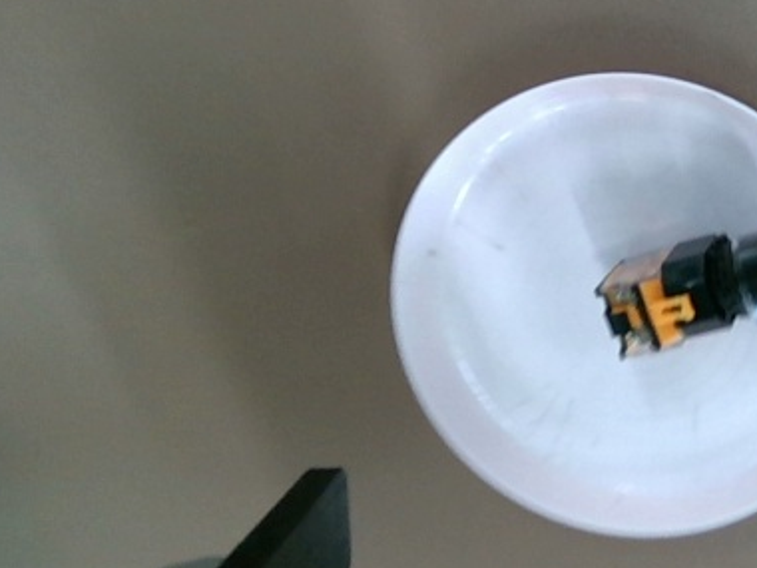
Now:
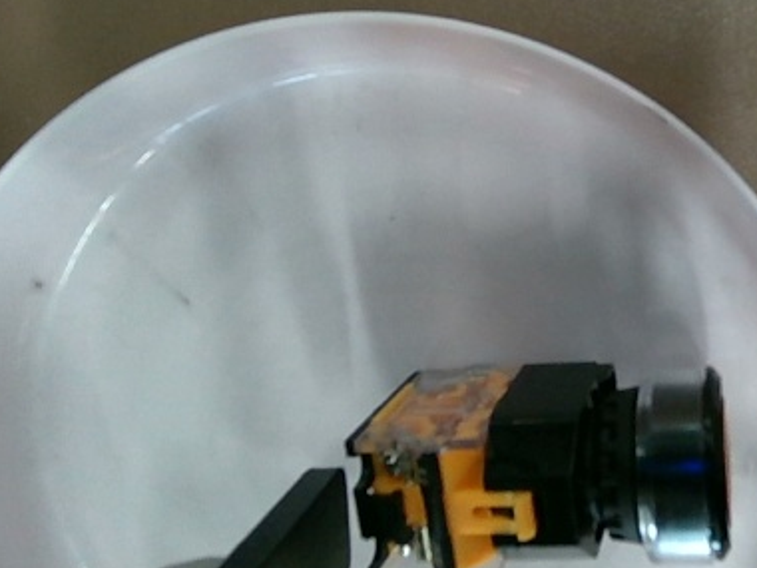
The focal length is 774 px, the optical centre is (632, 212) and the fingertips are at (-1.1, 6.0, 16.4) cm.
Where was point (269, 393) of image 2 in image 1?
[550, 286]
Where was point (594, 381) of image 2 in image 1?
[712, 240]
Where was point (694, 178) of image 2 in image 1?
[746, 125]
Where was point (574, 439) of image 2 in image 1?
[701, 266]
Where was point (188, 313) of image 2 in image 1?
[502, 253]
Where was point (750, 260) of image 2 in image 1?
out of view
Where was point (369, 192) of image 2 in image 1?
[578, 170]
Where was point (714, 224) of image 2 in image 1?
out of view
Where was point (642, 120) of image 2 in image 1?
[708, 100]
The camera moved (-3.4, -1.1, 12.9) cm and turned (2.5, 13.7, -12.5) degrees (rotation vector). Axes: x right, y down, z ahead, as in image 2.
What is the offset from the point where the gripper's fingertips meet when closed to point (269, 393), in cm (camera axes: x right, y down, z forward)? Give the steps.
Match in image 1: (550, 286)
Lens distortion: small
With the camera's turn undone = (550, 286) rotated by (-2.5, -13.7, 12.5) degrees = (335, 284)
Disparity in y = 284 - 393 = -109 px
Pixels from centre = 284 - 212 = 72 px
Depth = (focal length * move down - pixels from centre * move ahead) / disparity = (774 * (-1.1) - 72 * 12.9) / (-109) = (-851.4 - 928.8) / (-109) = -1780.2 / (-109) = 16.3 cm
Right of the camera = (x - centre x) * depth / focal length = (269 - 632) * 16.3 / 774 = -7.6 cm
Down from the camera = (y - centre y) * depth / focal length = (393 - 212) * 16.3 / 774 = 3.8 cm
Offset = (right, down, depth) - fingertips = (-7.6, 3.8, 16.3) - (-1.1, 6.0, 16.4) = (-6.5, -2.2, -0.1) cm
Would closing now pinch that exact spot? no
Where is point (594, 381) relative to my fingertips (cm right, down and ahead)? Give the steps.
Match in image 1: (712, 240)
Lens distortion: small
With the camera's turn undone = (712, 240) rotated by (-2.5, -13.7, 12.5) degrees = (516, 271)
Disparity in y = 271 - 381 = -110 px
Pixels from centre = 271 - 212 = 59 px
Depth = (focal length * move down - pixels from centre * move ahead) / disparity = (774 * (-1.1) - 59 * 12.9) / (-110) = (-851.4 - 761.1) / (-110) = -1612.5 / (-110) = 14.7 cm
Right of the camera = (x - centre x) * depth / focal length = (594 - 632) * 14.7 / 774 = -0.7 cm
Down from the camera = (y - centre y) * depth / focal length = (381 - 212) * 14.7 / 774 = 3.2 cm
Offset = (right, down, depth) - fingertips = (-0.7, 3.2, 14.7) - (-1.1, 6.0, 16.4) = (0.4, -2.8, -1.7) cm
Would closing now pinch that exact spot? no
